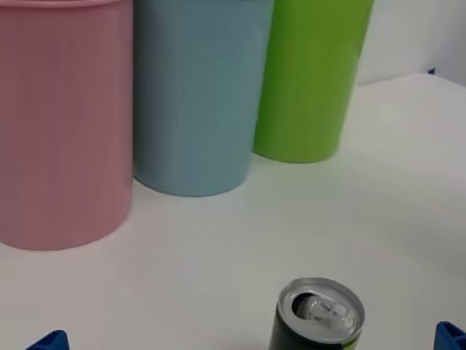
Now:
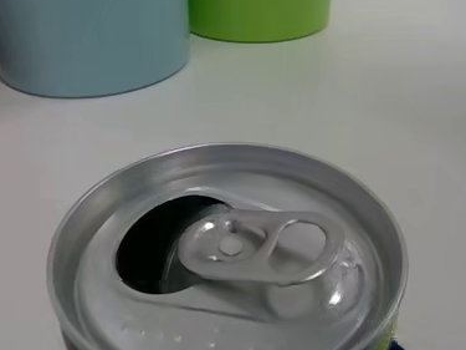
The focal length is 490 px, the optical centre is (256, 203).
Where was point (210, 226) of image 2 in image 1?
[316, 302]
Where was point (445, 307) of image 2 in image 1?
[391, 339]
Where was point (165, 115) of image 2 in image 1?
[242, 214]
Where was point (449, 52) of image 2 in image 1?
[416, 181]
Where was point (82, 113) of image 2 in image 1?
[193, 208]
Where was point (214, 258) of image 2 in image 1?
[322, 311]
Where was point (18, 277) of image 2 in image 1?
[183, 305]
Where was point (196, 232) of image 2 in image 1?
[312, 303]
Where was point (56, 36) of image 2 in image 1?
[184, 163]
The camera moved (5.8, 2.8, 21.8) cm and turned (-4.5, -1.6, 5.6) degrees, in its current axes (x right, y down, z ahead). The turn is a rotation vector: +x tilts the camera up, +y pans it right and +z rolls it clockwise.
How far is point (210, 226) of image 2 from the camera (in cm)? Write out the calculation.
Match in image 1: (316, 302)
Lens distortion: small
Without the rotation = (316, 302) rotated by (4.5, 1.6, -5.6) degrees = (337, 256)
Disparity in x = 337 - 210 = 127 px
Pixels from centre = 337 - 256 = 81 px
Depth = (focal length * move right - pixels from centre * move ahead) / disparity = (490 * 5.8 - 81 * 21.8) / 127 = (2842 - 1765.8) / 127 = 1076.2 / 127 = 8.5 cm
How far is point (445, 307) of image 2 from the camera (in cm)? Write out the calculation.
Match in image 1: (391, 339)
Lens distortion: small
Without the rotation = (391, 339) rotated by (4.5, 1.6, -5.6) degrees = (414, 285)
Disparity in x = 414 - 445 = -31 px
Pixels from centre = 414 - 256 = 158 px
Depth = (focal length * move right - pixels from centre * move ahead) / disparity = (490 * 5.8 - 158 * 21.8) / (-31) = (2842 - 3444.4) / (-31) = -602.4 / (-31) = 19.4 cm
